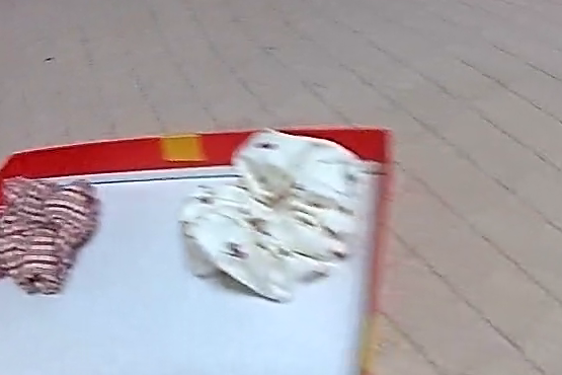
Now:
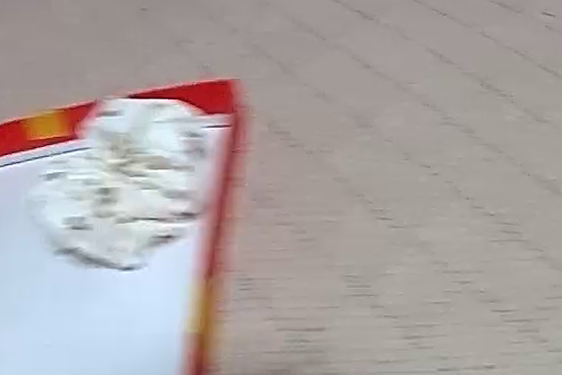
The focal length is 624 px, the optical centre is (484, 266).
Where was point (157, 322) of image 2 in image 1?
[308, 356]
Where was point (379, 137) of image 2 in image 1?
[522, 201]
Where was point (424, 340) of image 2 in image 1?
out of view
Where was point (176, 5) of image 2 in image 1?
[304, 48]
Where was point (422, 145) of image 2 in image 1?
out of view
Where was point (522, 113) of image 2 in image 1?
out of view
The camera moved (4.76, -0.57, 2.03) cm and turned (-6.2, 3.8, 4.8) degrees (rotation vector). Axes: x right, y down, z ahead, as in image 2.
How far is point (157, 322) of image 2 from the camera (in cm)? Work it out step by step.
Same point in image 1: (308, 356)
Lens distortion: too large to triangulate
Estimated depth ≈ 23.7 cm
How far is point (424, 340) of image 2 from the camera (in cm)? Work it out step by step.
Same point in image 1: out of view, so can't triangulate
Estimated depth ≈ 24.3 cm
